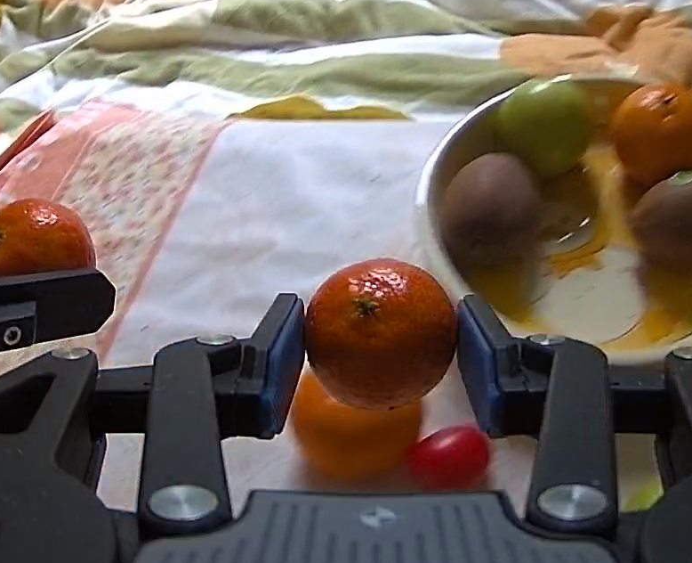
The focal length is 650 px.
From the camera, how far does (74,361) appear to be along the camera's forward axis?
95 mm

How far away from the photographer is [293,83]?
796 millimetres

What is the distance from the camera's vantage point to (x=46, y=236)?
6.55 inches

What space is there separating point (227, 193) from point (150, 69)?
56.5cm

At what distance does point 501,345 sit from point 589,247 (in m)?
0.25

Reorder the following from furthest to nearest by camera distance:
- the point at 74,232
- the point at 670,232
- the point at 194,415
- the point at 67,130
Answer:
the point at 67,130 > the point at 670,232 > the point at 74,232 > the point at 194,415

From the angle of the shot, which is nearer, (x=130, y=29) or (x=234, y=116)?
(x=234, y=116)

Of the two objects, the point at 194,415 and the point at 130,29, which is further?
the point at 130,29

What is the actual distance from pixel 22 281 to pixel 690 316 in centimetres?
28.4

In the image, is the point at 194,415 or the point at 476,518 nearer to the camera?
the point at 476,518

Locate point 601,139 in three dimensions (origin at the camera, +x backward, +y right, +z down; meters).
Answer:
(-0.373, 0.154, -0.082)

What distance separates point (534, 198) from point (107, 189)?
29.5 centimetres

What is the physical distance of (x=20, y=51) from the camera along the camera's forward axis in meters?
0.99

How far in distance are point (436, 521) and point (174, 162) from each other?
1.402ft

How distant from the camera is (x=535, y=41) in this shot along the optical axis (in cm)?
72.0

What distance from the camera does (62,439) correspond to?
0.242 feet

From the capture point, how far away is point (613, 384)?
3.56 inches

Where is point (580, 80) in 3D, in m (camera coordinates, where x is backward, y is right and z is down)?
(-0.372, 0.143, -0.118)

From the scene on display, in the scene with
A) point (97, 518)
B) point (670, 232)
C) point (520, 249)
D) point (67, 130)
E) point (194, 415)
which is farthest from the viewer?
point (67, 130)

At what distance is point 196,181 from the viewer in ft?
1.44

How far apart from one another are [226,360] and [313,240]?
280 millimetres

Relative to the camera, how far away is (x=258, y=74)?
83.2cm

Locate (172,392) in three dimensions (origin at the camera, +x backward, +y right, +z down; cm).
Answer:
(-8.8, -2.3, 1.6)
